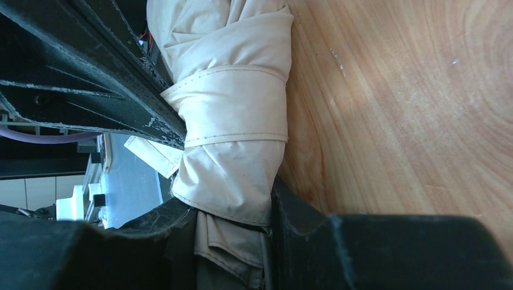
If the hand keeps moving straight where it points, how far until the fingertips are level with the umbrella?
1.2 cm
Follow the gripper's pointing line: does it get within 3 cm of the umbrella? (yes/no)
no
